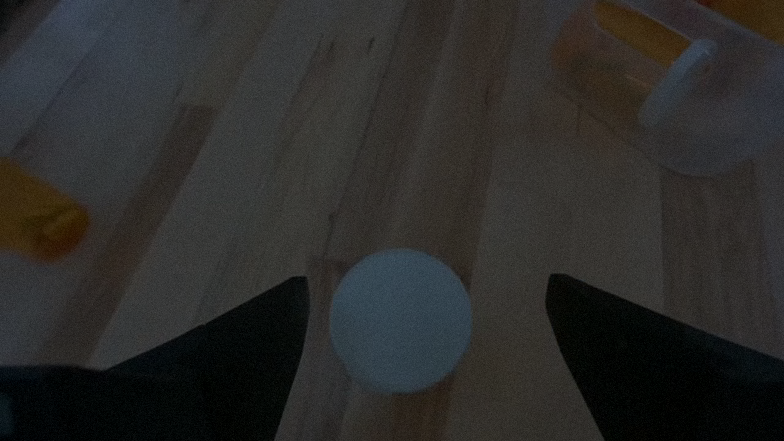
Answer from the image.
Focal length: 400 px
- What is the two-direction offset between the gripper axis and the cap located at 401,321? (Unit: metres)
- 0.008m to the left / 0.016m down
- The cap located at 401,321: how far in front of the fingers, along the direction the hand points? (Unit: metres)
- 0.011m
